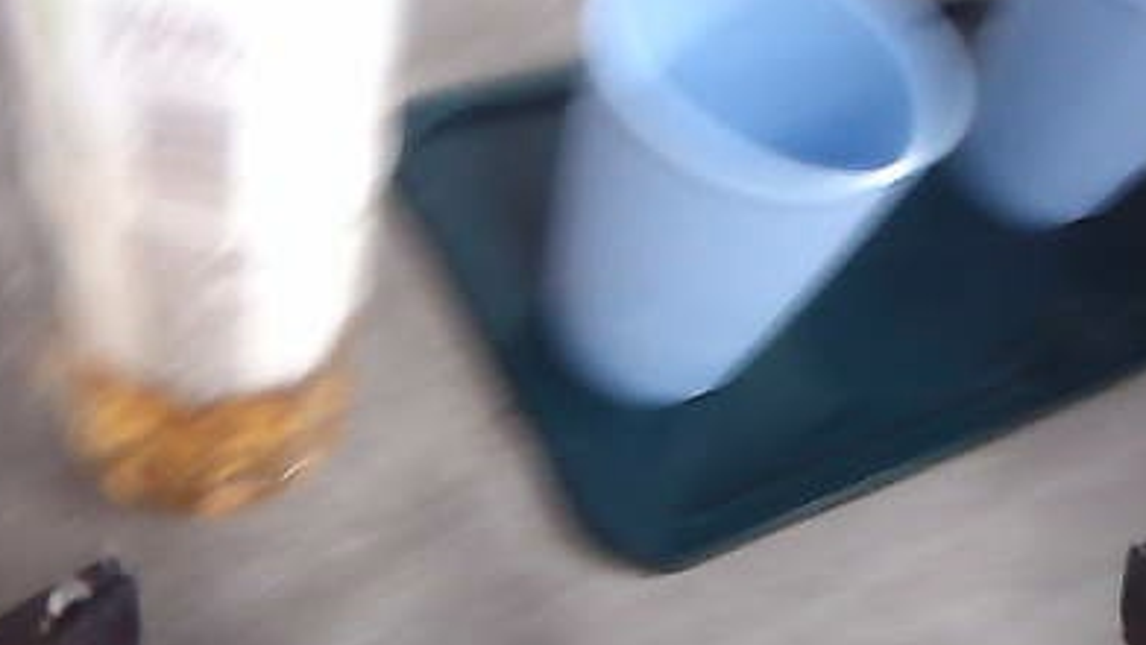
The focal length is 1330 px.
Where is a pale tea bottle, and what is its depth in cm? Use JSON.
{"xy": [206, 153], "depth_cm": 20.9}
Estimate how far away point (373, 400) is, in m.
0.342
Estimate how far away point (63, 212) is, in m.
0.234
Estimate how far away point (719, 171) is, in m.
0.269
